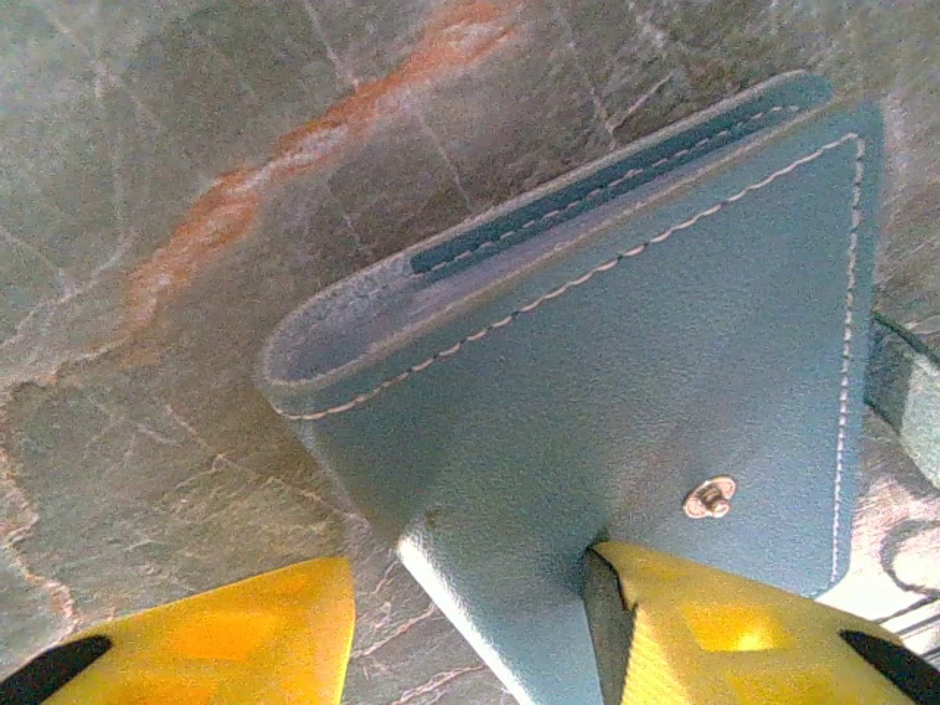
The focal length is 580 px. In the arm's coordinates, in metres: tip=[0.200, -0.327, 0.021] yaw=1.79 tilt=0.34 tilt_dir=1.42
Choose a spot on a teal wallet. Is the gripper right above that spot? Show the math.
Teal wallet: pixel (520, 389)
Going straight down, the gripper lands at: (470, 567)
Offset right in the picture ≈ 0.004 m
Offset up in the picture ≈ 0.041 m
Picture right, in the arm's axes = (cos(yaw), sin(yaw)) = (cos(1.79), sin(1.79)) = (-0.217, 0.976)
Picture up, in the arm's axes = (-sin(yaw), cos(yaw)) = (-0.976, -0.217)
Move = offset right · picture right + offset up · picture up = 0.004 · (-0.217, 0.976) + 0.041 · (-0.976, -0.217) = (-0.041, -0.005) m
Target = tip + move = (0.200, -0.327) + (-0.041, -0.005) = (0.159, -0.332) m
Distance to move = √((-0.041)² + (-0.005)²) = 0.041 m
Lined up (within 0.02 m)? 0.041 ≥ 0.02, so no
